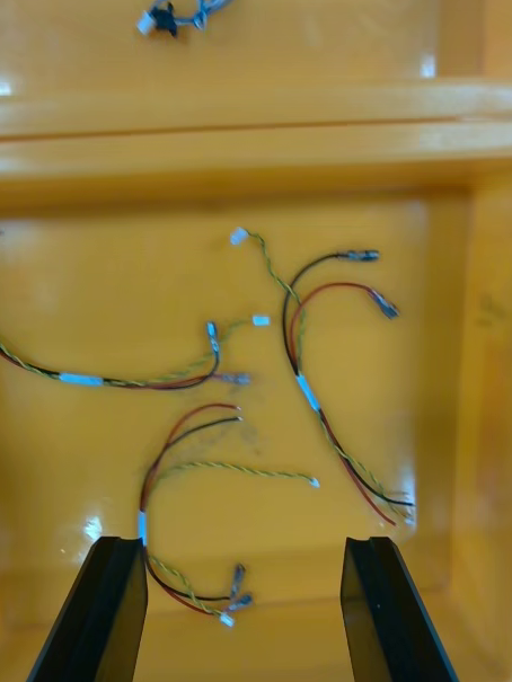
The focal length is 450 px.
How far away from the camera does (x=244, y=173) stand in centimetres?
18.2

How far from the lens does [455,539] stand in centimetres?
29.8

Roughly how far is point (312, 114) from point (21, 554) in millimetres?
299

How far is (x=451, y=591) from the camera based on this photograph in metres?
0.304

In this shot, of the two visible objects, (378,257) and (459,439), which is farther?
(459,439)

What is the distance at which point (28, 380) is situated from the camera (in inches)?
9.87

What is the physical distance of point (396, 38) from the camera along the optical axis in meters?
0.225

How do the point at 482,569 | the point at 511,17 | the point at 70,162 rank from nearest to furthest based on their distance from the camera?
1. the point at 70,162
2. the point at 511,17
3. the point at 482,569

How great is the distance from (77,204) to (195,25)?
10.7 cm

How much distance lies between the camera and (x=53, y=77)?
21.6cm

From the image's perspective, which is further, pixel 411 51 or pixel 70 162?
pixel 411 51

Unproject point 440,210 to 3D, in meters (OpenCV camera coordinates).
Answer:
(0.103, -0.073, 0.247)

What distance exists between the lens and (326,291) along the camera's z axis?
0.831 ft

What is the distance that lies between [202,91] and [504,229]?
165 mm

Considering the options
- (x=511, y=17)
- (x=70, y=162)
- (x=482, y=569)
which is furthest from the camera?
(x=482, y=569)

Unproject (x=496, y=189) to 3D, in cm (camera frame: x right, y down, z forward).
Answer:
(12.6, -7.9, 23.2)

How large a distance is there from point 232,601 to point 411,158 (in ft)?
0.923

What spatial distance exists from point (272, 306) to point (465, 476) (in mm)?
162

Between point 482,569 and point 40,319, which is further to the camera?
point 482,569

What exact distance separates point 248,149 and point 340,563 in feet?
0.858

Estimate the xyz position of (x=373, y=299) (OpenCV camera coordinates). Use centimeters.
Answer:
(6.7, -2.4, 25.6)

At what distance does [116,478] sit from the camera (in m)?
0.269

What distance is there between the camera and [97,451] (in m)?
0.264
